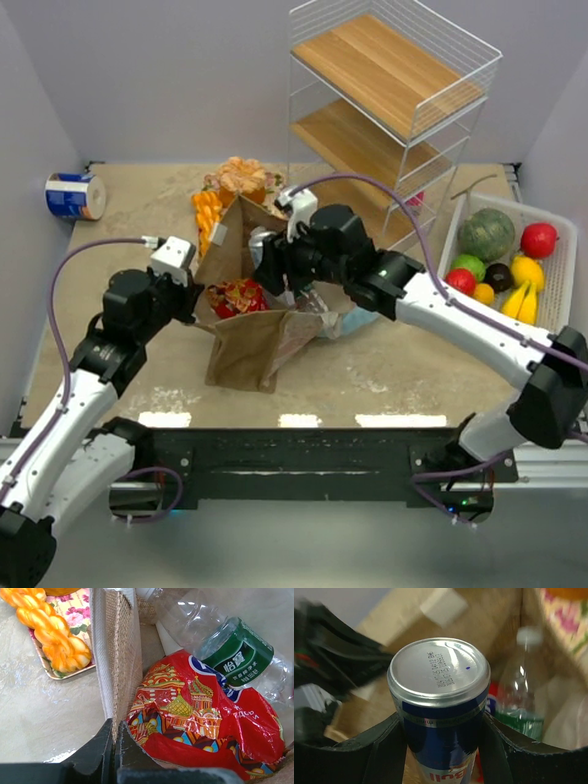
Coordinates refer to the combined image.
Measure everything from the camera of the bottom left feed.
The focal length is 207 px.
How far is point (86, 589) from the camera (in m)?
0.419
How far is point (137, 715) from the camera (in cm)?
17.2
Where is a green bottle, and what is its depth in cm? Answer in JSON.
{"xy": [220, 646], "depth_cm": 22.2}
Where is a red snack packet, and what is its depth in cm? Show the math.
Position in the image: (194, 721)
Edge pixels: (137, 688), (277, 764)
Apparent size = √((277 − 137)² + (764 − 688)²) = 159 px
Physical size ≈ 13.2 cm
Depth = focal length × physical size ÷ apparent size = 207 × 13.2 ÷ 159 = 17.2 cm
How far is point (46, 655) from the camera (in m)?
0.345
